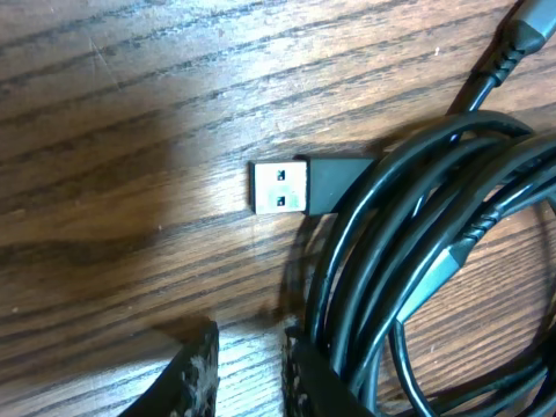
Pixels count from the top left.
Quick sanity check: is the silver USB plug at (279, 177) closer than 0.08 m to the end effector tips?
yes
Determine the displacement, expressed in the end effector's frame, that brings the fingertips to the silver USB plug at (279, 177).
right by 0.007 m, up by 0.039 m, forward by 0.013 m
